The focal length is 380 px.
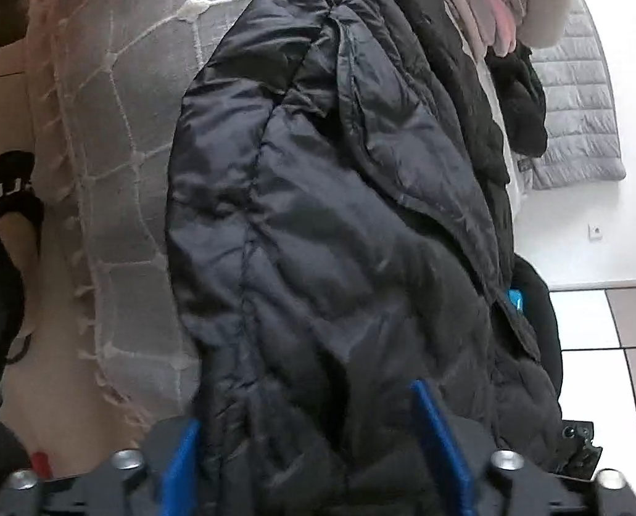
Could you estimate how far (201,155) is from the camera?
0.126 m

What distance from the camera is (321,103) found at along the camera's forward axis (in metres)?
0.146

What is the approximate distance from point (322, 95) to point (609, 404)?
4.998 feet

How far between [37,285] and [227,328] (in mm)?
363

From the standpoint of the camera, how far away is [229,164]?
12.7 centimetres

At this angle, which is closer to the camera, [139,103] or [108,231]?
[139,103]

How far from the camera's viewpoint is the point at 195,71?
6.70 inches

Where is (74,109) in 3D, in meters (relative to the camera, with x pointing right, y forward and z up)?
(-0.174, 0.218, 0.111)

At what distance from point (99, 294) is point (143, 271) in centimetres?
7.0

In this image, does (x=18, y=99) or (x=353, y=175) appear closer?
(x=353, y=175)

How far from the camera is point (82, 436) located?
1.256 ft

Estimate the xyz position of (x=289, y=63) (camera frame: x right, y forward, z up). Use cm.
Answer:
(-1.2, 14.3, 8.1)

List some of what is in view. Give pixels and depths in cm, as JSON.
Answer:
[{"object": "black puffer jacket", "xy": [334, 231], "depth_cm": 13.1}, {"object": "grey gridded bedspread", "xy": [144, 90], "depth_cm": 18.4}]

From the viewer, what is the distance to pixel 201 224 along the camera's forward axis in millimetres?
123

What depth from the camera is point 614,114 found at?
60.21 inches

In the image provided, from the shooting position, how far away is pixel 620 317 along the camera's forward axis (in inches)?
60.69

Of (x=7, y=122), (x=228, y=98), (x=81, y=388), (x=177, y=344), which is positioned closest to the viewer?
(x=228, y=98)

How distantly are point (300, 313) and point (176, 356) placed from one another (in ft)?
0.497
